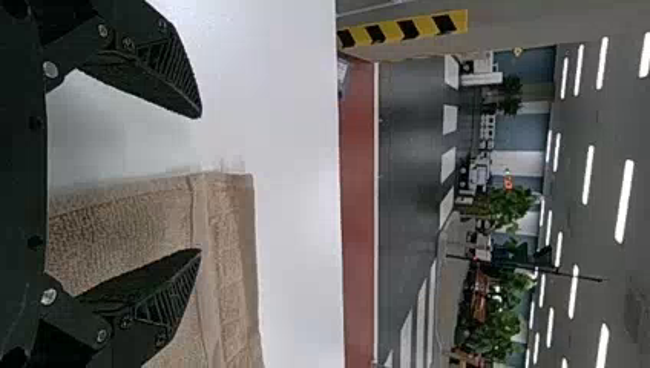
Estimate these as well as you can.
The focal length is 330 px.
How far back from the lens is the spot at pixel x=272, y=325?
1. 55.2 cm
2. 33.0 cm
2.

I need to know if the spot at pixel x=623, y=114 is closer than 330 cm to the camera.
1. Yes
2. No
2.

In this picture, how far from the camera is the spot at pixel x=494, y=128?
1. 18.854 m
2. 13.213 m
2.

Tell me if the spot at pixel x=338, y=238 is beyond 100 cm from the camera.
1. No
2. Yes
1.

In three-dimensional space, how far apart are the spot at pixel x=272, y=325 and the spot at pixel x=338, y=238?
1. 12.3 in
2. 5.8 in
2.

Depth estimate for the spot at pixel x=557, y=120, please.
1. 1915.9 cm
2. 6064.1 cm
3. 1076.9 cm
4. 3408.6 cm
3.

